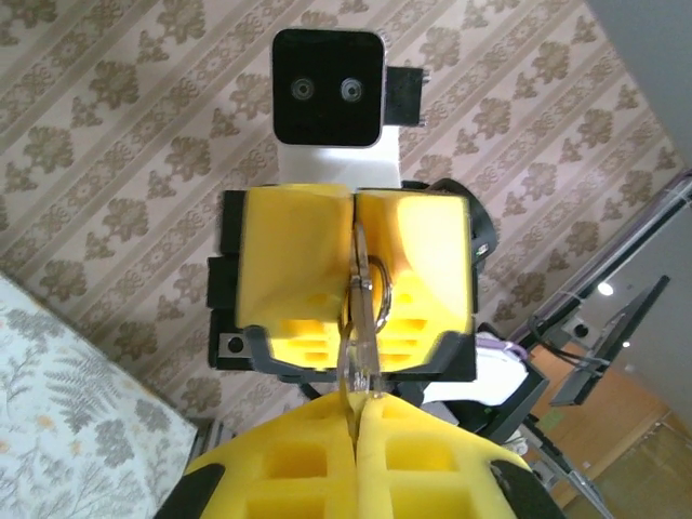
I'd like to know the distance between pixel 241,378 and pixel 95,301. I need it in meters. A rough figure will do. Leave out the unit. 0.26
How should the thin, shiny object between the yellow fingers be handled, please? Please keep a gentle but steady grip on it so that it doesn't slip or bend.
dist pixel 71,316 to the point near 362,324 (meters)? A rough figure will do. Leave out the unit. 0.73
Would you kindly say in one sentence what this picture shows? It shows a close view of two yellow-fingered grippers meeting around a thin, shiny object, in a room with patterned surfaces.
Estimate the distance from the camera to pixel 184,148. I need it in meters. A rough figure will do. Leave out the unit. 0.64
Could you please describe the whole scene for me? Two grippers with yellow fingers face each other, with a thin, shiny item and a metal ring between them. Behind them is a surface with stripes and a brown floral pattern, and a pale surface with a leafy print is at the lower left. On the right are some dark equipment, cables and a brown area with small bright lights nearby.
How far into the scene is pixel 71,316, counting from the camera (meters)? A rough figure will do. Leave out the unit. 0.66
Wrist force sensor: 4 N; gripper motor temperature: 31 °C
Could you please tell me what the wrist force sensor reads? It reads 4 N.
